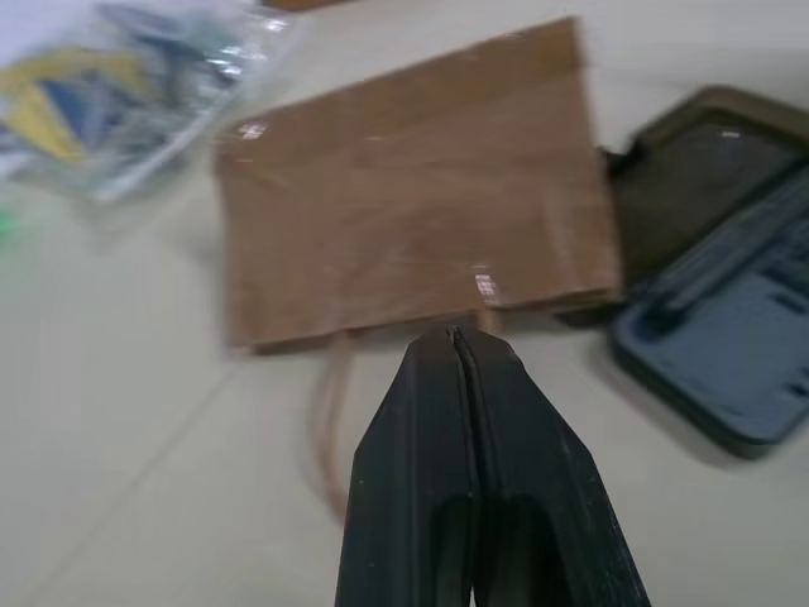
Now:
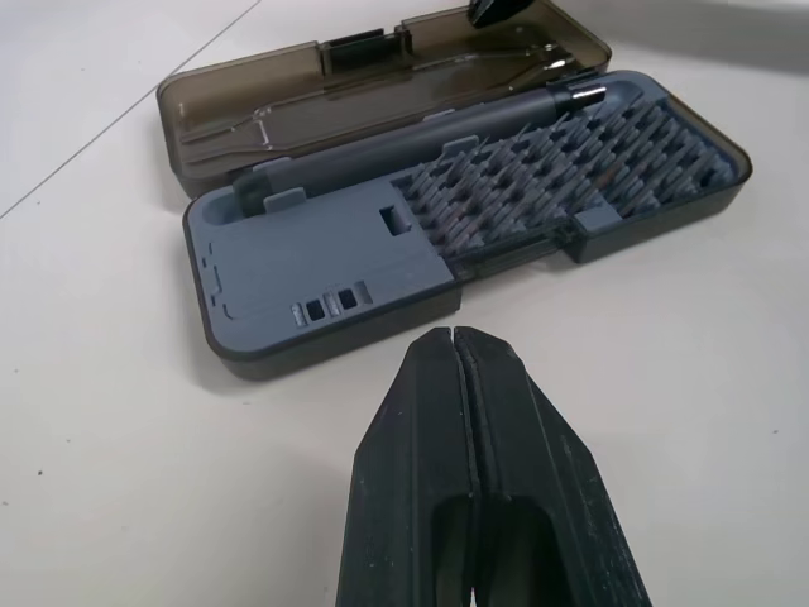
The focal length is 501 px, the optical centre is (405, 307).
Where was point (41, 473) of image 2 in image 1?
hidden
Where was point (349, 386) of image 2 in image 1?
[592, 380]
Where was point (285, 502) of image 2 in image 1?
hidden
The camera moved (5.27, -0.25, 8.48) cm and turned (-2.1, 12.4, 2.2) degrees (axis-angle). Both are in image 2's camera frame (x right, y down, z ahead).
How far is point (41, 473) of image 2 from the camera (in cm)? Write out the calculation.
Same point in image 1: hidden, so can't triangulate
Depth by eye: about 14.5 cm
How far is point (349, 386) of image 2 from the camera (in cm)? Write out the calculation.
Same point in image 1: (592, 380)
Lens distortion: small
Without the rotation = (592, 380) rotated by (2.1, -12.4, -2.2) degrees = (478, 353)
Shift in x = 478 - 349 = 129 px
Pixels from centre = 478 - 405 = 73 px
Depth = (focal length * move right - pixels from centre * move ahead) / shift = (501 * 5.27 - 73 * 8.48) / 129 = (2640.27 - 619.04) / 129 = 2021.23 / 129 = 15.7 cm
